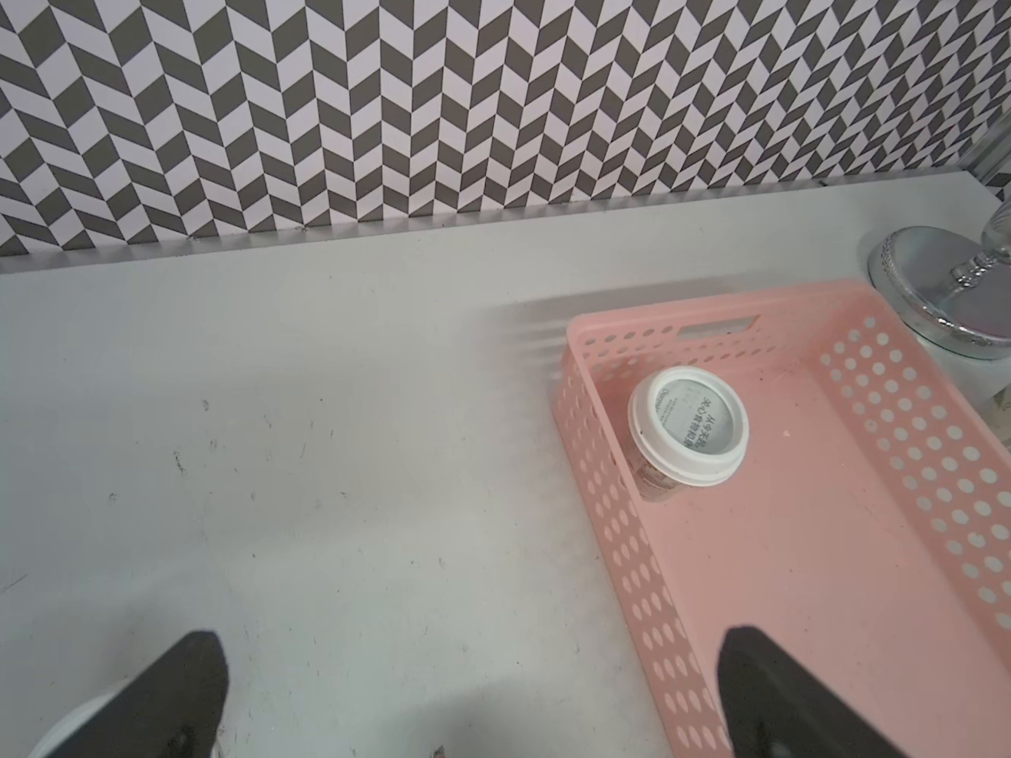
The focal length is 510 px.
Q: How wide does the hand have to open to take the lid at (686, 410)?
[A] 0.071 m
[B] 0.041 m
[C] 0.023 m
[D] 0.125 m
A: A
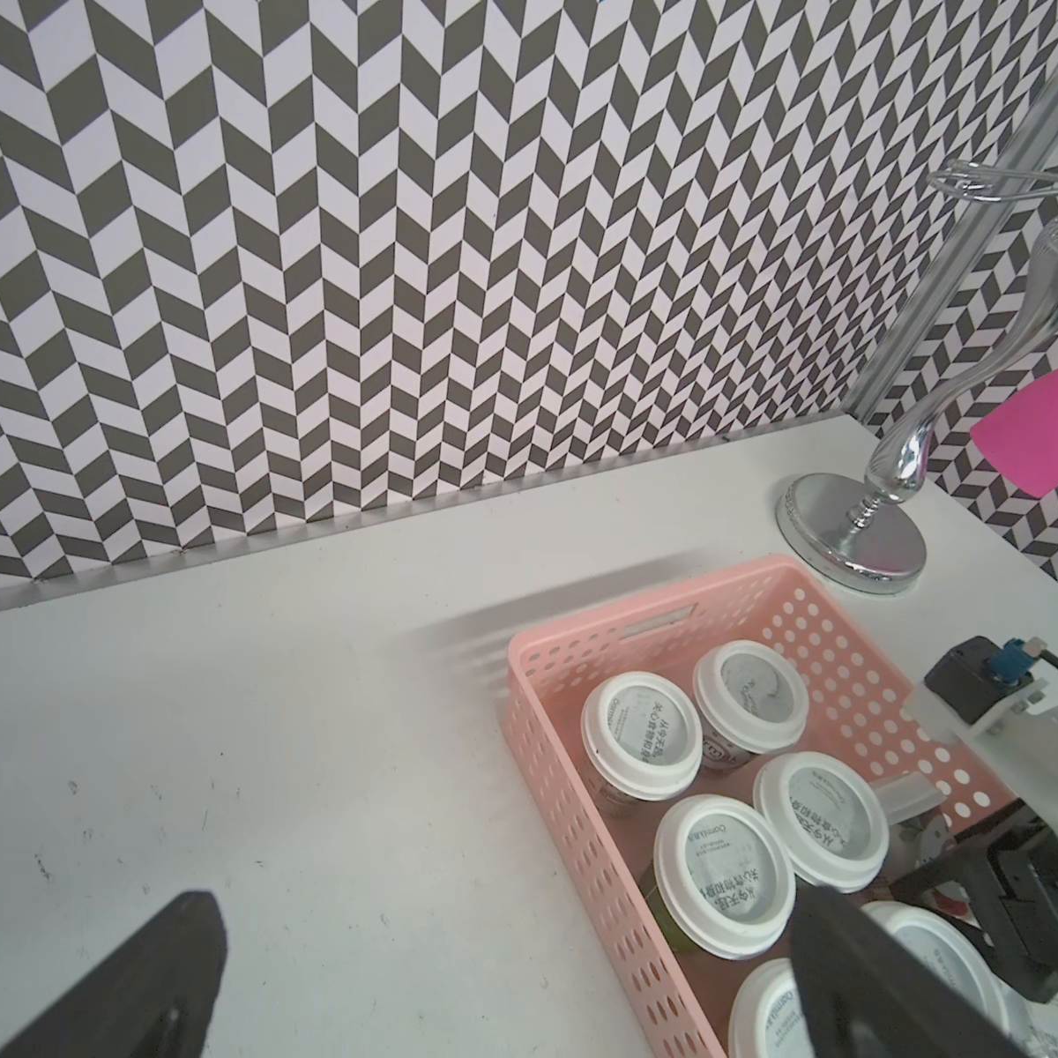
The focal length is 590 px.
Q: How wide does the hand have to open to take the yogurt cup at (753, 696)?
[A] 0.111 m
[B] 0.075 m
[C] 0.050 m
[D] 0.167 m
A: B
